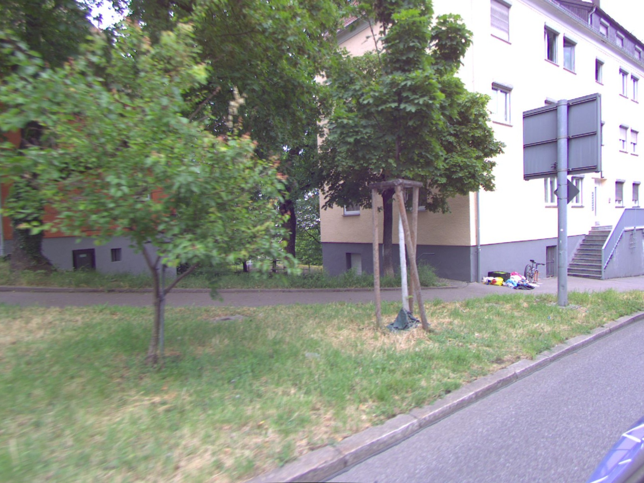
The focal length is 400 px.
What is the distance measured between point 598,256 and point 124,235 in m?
18.9

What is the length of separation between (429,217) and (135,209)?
11.9 meters

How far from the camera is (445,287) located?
11.4m

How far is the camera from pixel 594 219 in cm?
1829

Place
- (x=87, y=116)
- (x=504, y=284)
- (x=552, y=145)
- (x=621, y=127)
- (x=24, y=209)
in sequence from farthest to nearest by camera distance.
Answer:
(x=621, y=127)
(x=504, y=284)
(x=552, y=145)
(x=24, y=209)
(x=87, y=116)

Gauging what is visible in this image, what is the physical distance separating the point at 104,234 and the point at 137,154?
0.74 meters

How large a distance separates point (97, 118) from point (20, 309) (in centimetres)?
542

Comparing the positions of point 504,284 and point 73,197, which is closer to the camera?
point 73,197

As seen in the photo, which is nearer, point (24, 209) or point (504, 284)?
point (24, 209)

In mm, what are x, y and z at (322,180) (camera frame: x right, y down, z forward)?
(22, -1889, 12847)

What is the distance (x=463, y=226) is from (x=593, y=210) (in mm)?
9558

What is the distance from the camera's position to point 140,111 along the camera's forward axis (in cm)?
308

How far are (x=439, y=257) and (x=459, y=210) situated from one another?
1735mm

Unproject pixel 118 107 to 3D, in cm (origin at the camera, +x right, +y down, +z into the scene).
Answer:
(-155, -99, 302)

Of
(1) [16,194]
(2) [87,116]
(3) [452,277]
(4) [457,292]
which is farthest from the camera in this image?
(3) [452,277]

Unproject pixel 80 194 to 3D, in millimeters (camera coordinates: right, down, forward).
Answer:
(-1988, -375, 3250)

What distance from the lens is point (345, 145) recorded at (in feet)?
17.8

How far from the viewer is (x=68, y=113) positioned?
3.24m

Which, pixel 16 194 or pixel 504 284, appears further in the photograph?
pixel 504 284

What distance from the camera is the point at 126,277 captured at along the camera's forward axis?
9.38m

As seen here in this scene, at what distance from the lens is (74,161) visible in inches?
149

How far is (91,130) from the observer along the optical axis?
129 inches

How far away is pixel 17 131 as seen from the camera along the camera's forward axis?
10.1ft
